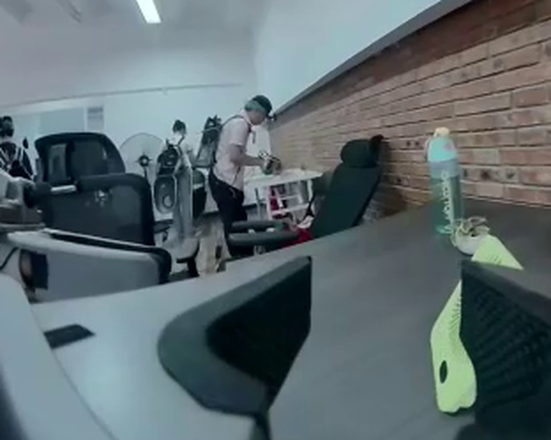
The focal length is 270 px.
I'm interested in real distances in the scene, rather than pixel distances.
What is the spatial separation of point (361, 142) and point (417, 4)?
2.415 feet

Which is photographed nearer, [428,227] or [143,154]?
[428,227]

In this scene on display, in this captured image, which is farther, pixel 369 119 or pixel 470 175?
pixel 369 119

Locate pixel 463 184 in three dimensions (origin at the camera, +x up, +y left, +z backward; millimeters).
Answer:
(95, -666, -801)

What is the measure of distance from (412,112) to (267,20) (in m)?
2.683

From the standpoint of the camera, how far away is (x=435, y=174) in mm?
567

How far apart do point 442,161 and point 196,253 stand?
112.3cm

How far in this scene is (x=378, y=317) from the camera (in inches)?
16.26

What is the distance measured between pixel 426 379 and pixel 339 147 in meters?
1.705

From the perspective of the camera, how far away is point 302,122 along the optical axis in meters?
2.528

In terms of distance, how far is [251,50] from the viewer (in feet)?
13.390

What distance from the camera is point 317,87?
1793 mm

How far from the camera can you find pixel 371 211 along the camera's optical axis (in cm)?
158.0

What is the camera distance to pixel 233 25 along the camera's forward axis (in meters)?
3.912

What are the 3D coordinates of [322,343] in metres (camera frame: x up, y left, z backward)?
(-0.183, -0.058, -0.400)

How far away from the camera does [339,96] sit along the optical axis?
1612 millimetres

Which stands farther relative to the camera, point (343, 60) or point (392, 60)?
point (343, 60)

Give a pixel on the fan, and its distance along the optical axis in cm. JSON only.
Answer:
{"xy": [449, 352], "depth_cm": 25.0}
